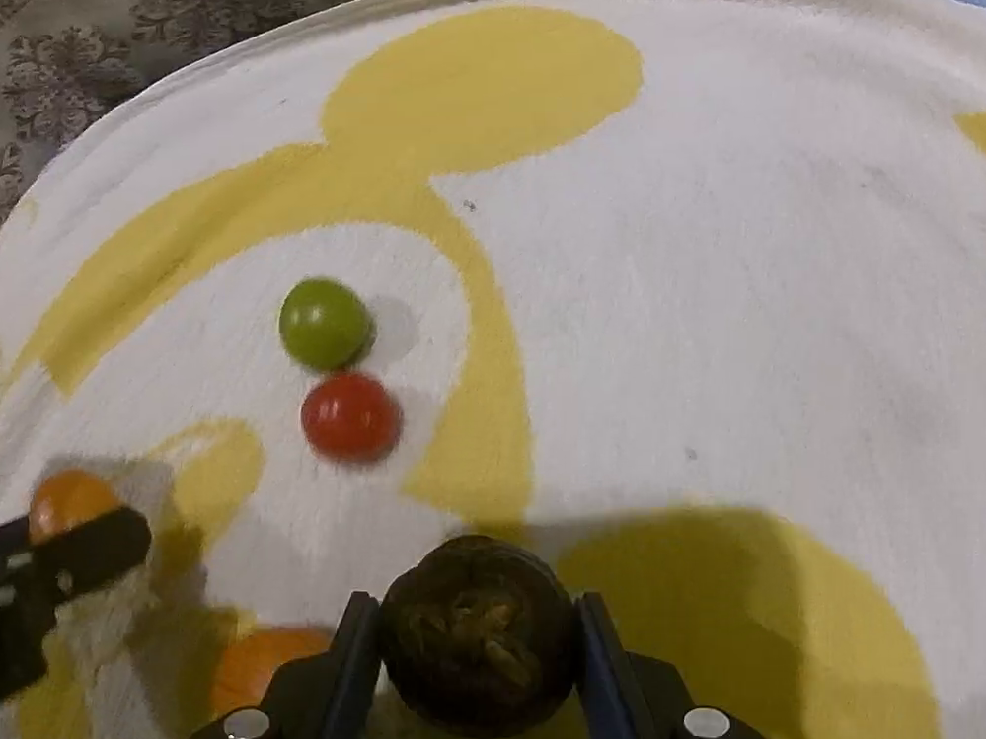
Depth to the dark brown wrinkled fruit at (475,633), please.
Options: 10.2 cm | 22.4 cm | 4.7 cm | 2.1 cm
10.2 cm
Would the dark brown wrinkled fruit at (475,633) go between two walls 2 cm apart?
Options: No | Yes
No
